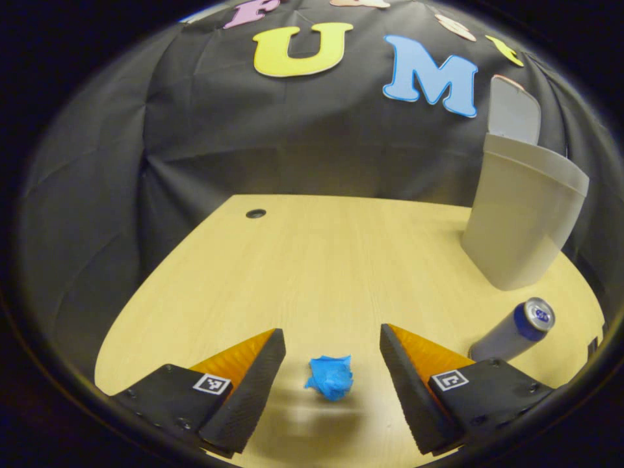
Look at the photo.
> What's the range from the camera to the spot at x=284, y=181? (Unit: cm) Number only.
61.8
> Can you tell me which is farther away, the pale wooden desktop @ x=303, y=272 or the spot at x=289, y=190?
spot at x=289, y=190
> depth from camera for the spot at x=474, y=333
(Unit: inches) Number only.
7.4
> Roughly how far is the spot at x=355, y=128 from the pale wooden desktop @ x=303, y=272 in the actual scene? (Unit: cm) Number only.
44.3
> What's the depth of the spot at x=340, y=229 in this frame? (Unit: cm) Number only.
45.4
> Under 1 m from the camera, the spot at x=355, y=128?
yes
